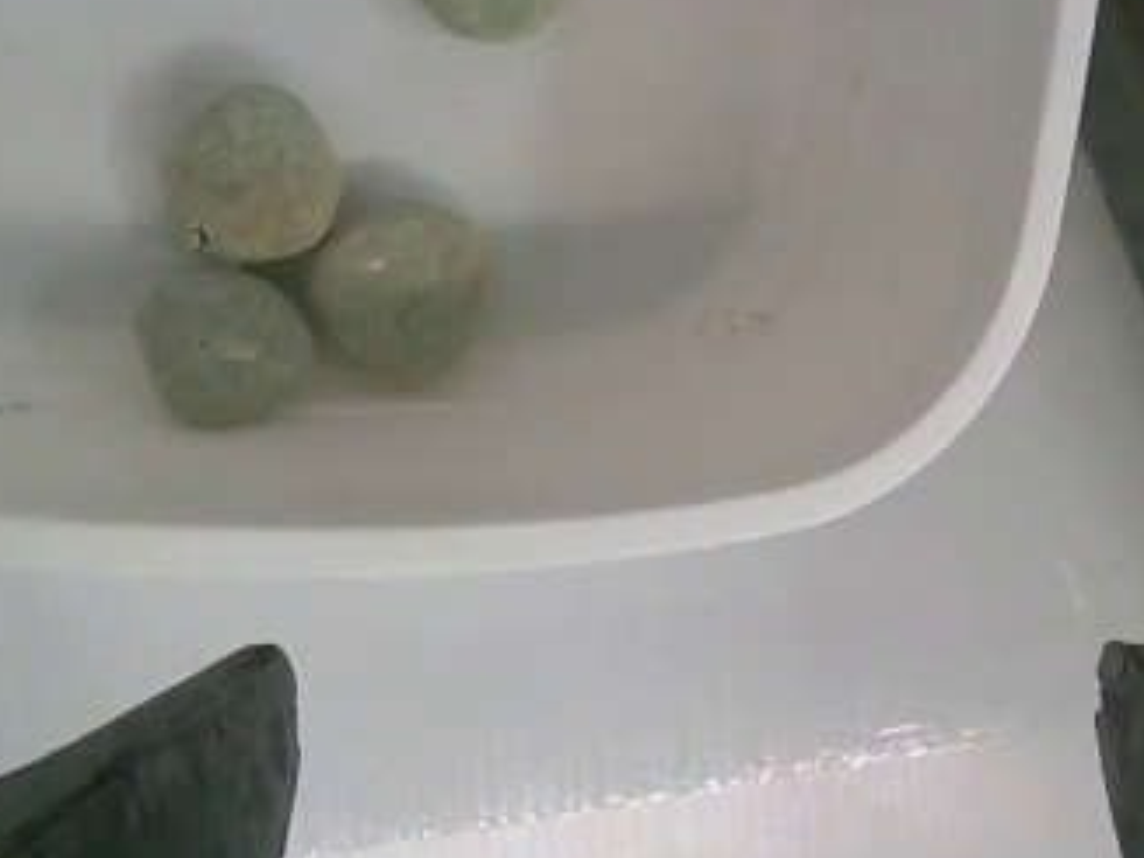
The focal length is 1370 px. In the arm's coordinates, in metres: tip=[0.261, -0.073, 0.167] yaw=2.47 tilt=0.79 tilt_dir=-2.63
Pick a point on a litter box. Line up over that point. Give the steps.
Litter box: at (767, 180)
Going straight down, the gripper lands at: (531, 555)
Gap right in the image ≈ 0.073 m
Gap up in the image ≈ 0.066 m
Image right, in the arm's axes = (cos(yaw), sin(yaw)) = (cos(2.47), sin(2.47)) = (-0.783, 0.622)
Image up, in the arm's axes = (-sin(yaw), cos(yaw)) = (-0.622, -0.783)
Move = gap right × image right + gap up × image up = 0.073 × (-0.783, 0.622) + 0.066 × (-0.622, -0.783) = (-0.098, -0.006) m
New position = tip + move = (0.261, -0.073) + (-0.098, -0.006) = (0.163, -0.079) m
Distance to move = √((-0.098)² + (-0.006)²) = 0.098 m
Lined up to begin with (within 0.02 m)? 0.098 ≥ 0.02, so no
